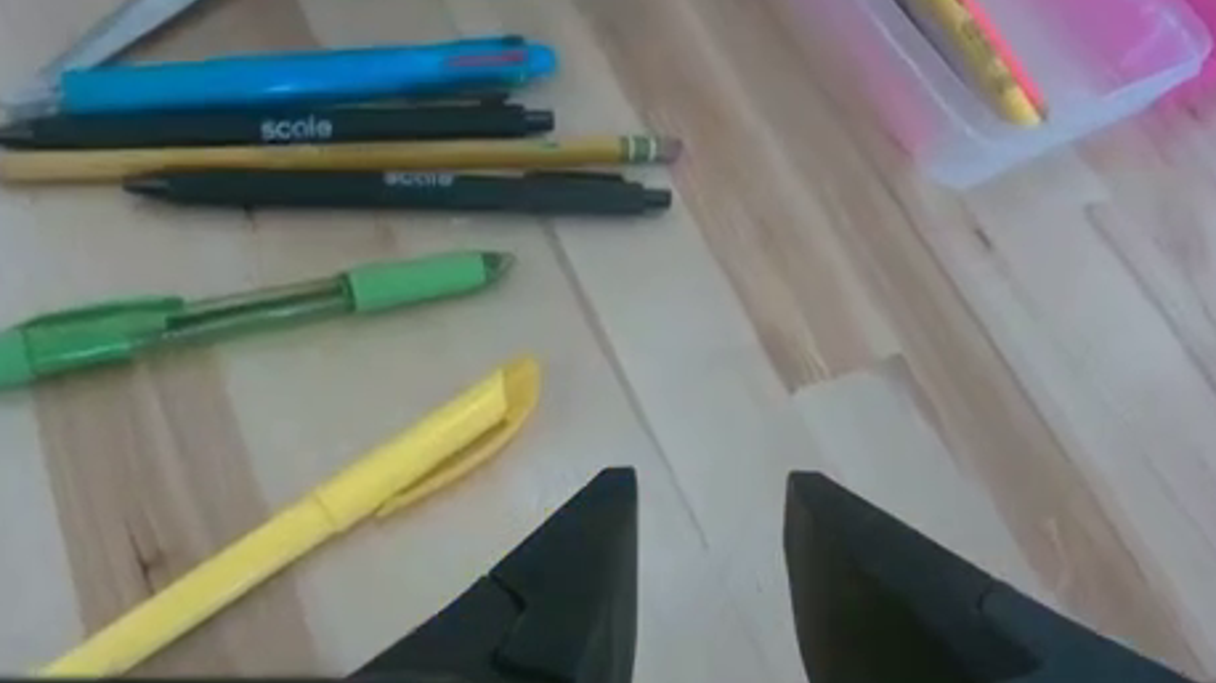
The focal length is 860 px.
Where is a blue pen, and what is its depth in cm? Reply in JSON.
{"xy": [497, 65], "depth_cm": 25.8}
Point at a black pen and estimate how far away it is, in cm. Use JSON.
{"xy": [542, 192], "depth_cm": 24.5}
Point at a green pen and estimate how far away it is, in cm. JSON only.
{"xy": [88, 336], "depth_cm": 19.1}
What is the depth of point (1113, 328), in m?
0.296
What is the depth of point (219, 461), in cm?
19.5
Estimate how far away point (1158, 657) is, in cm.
24.1
